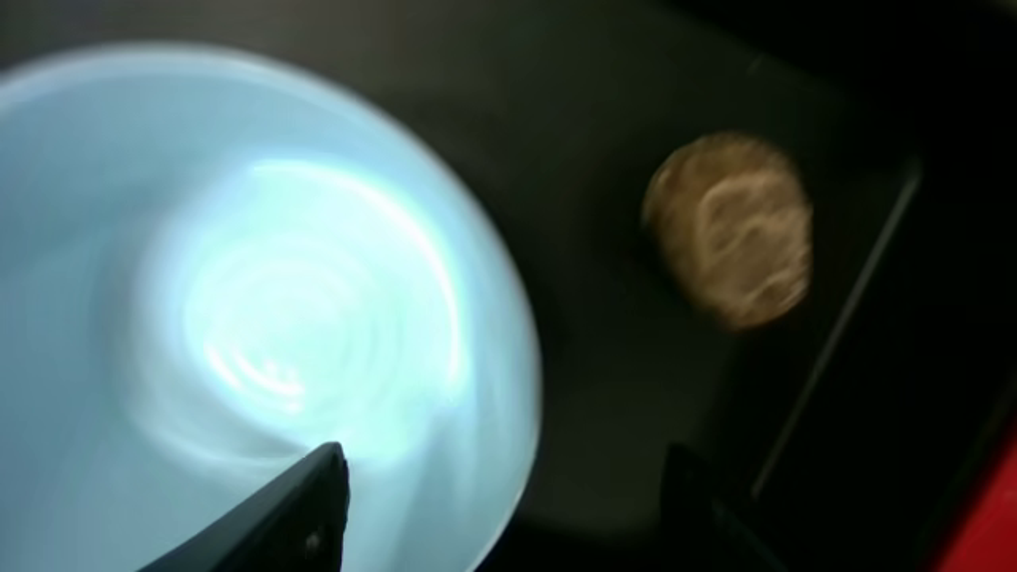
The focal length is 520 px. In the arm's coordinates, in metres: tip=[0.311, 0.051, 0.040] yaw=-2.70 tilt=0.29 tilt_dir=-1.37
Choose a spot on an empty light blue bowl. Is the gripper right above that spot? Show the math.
Empty light blue bowl: at (239, 286)
Where the gripper would land: (494, 389)
Error right in the picture: about -0.066 m
Error up in the picture: about 0.027 m
Picture right, in the arm's axes = (cos(yaw), sin(yaw)) = (cos(-2.70), sin(-2.70)) = (-0.904, -0.427)
Picture up, in the arm's axes = (-sin(yaw), cos(yaw)) = (0.427, -0.904)
Move = error right * picture right + error up * picture up = -0.066 * (-0.904, -0.427) + 0.027 * (0.427, -0.904) = (0.071, 0.004) m
Target = tip + move = (0.311, 0.051) + (0.071, 0.004) = (0.382, 0.055) m
Distance to move = sqrt(0.071^2 + 0.004^2) = 0.071 m
Lined up (within 0.02 m)? 0.071 >= 0.02, so no
